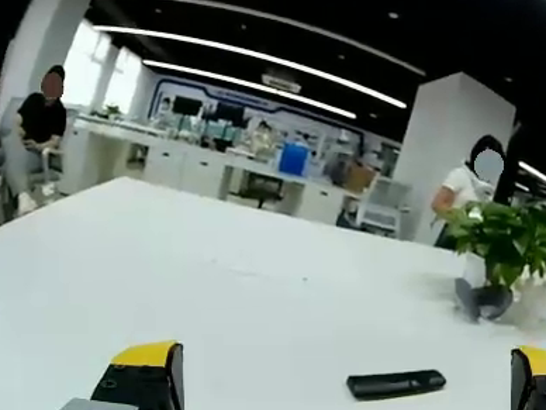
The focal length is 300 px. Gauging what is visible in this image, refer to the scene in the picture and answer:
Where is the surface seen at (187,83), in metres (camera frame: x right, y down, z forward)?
(-1.661, -2.142, 5.000)

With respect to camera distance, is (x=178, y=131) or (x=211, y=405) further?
(x=178, y=131)

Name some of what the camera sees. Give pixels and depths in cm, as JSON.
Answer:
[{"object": "desk", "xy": [168, 275], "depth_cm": 51.1}, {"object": "remote control", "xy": [396, 383], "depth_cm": 31.3}]

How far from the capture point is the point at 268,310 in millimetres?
480

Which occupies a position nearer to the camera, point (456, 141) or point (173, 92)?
point (456, 141)

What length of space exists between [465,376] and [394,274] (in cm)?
46.2

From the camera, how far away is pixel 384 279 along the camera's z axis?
72.8cm

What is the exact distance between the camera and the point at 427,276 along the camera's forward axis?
0.806m

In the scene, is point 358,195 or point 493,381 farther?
point 358,195

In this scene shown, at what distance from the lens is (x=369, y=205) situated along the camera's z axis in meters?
2.670

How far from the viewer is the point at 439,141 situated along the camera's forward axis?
270.1 centimetres

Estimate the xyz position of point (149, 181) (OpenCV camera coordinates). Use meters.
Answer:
(-1.136, -0.206, 2.547)

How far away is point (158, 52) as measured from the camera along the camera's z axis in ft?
15.148

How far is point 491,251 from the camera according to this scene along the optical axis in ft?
1.987

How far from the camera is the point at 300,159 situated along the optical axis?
122.14 inches

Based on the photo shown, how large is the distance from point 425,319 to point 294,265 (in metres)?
0.326

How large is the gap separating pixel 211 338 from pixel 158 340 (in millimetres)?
75

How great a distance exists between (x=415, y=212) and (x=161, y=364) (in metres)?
3.147
